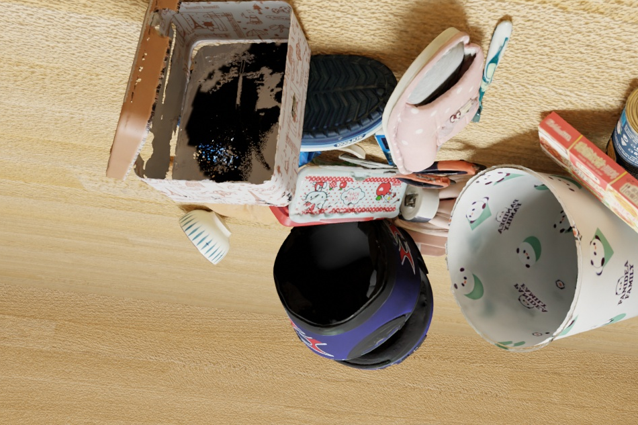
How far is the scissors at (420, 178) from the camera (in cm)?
82.6
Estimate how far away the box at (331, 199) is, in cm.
88.4
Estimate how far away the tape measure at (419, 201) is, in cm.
93.3
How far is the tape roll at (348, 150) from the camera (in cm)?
87.3
